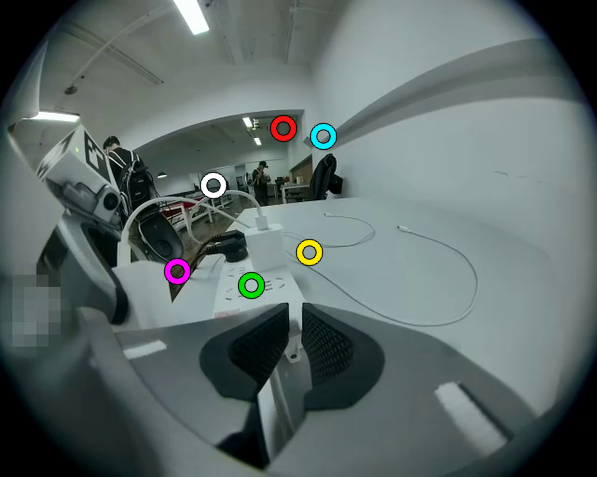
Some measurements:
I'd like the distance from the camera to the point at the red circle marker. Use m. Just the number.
4.32
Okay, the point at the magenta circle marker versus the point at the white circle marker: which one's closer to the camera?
point at the magenta circle marker
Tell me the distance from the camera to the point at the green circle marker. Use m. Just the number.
0.15
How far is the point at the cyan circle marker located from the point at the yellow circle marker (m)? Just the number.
2.26
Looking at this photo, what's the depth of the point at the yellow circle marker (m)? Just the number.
0.27
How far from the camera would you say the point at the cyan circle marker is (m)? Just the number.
1.87
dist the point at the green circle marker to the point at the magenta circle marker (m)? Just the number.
2.21
